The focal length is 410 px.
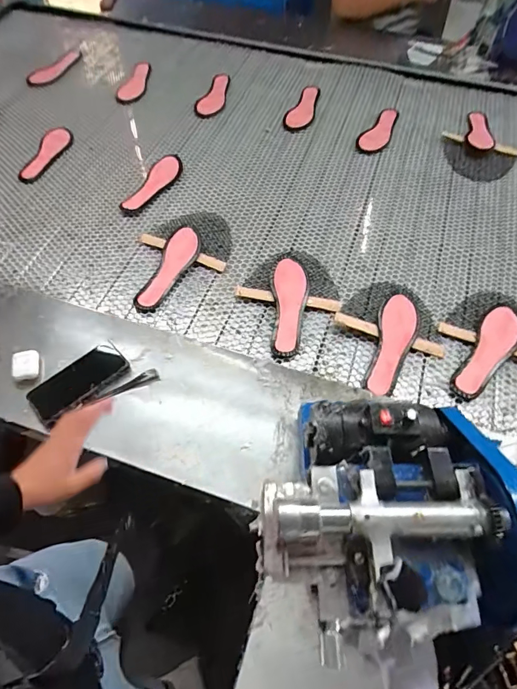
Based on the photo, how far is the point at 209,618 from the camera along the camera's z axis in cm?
114.8

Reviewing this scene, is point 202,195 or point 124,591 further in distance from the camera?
point 202,195

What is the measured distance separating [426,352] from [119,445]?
0.584 metres

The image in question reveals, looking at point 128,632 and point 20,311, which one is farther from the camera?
point 128,632

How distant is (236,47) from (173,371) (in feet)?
4.816

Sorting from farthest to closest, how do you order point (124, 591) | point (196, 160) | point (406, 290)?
point (196, 160)
point (406, 290)
point (124, 591)

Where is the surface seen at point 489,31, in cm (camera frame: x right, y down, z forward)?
(71.0, -96.1, 125.6)

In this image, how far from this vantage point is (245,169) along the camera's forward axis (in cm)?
110.4

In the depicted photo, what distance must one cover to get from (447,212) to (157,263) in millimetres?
716

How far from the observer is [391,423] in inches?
19.61

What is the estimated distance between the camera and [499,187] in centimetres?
107.7

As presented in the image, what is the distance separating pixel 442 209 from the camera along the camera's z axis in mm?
1023

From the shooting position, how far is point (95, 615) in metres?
0.404

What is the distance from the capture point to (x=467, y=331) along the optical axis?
2.713 feet

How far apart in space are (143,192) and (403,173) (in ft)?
2.250

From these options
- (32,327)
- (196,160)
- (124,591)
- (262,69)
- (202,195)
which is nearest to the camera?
(124,591)

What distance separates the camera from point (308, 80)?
1.324 meters

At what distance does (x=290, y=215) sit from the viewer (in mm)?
997

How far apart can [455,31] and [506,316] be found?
142.7cm

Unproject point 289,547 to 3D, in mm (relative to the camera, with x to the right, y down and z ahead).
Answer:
(32, 207, 417)

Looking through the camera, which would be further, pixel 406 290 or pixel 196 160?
pixel 196 160

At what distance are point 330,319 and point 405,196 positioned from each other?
45.4cm

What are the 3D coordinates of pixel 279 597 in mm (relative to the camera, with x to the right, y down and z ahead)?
(28, 346, 560)
